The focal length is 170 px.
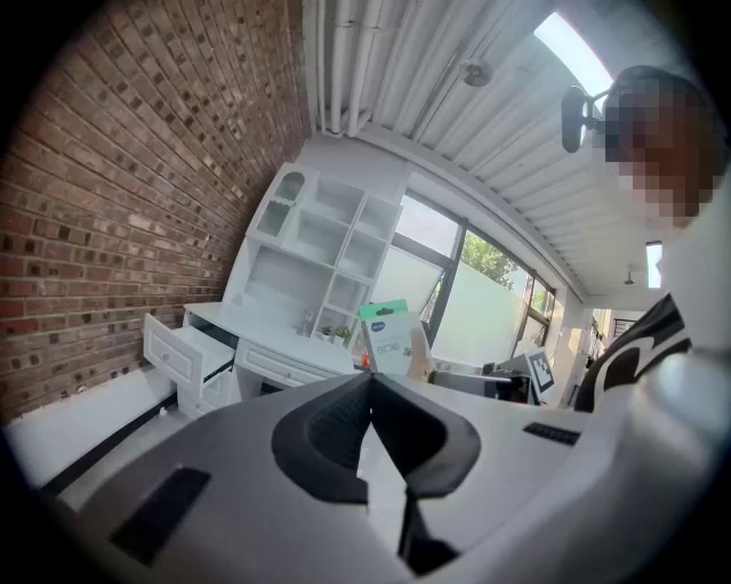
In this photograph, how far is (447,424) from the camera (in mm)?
53

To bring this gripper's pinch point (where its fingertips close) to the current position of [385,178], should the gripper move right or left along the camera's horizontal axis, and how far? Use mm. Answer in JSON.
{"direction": "right", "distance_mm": 172}

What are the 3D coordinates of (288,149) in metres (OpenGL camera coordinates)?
(-0.703, 1.265, -1.194)

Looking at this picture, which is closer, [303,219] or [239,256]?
[239,256]

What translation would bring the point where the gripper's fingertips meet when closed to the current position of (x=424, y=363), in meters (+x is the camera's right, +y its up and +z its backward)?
(0.058, -0.029, -0.077)

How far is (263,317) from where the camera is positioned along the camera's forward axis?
3.735 feet

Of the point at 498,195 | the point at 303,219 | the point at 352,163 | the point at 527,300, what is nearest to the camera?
the point at 303,219

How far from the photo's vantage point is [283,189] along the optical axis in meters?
1.110

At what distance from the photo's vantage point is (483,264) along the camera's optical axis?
2.166 meters

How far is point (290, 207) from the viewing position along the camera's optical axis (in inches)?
42.78

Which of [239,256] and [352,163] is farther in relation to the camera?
[352,163]

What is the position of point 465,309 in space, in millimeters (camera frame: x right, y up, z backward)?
(1280, -230, -2088)

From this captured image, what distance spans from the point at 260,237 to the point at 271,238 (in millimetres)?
78

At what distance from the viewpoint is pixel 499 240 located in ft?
6.968

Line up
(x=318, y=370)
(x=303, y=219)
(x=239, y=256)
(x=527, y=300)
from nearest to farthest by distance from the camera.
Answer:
(x=318, y=370) < (x=239, y=256) < (x=303, y=219) < (x=527, y=300)

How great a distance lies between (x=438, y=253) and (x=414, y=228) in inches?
16.58

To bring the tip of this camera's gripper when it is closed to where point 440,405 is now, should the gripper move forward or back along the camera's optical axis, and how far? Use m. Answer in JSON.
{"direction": "back", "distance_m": 0.043}

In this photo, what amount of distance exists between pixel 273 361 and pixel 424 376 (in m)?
0.813

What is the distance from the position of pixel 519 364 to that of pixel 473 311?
229.6 cm

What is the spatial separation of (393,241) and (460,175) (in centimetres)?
111.5

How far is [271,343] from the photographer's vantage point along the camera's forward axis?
78.5 centimetres

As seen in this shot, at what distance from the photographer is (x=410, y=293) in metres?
2.031

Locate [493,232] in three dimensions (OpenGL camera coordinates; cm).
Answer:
(176.4, 84.4, -203.4)

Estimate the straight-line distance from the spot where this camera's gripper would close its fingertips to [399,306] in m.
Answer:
0.123

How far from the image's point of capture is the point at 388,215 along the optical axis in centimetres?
135.4

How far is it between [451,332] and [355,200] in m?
1.875
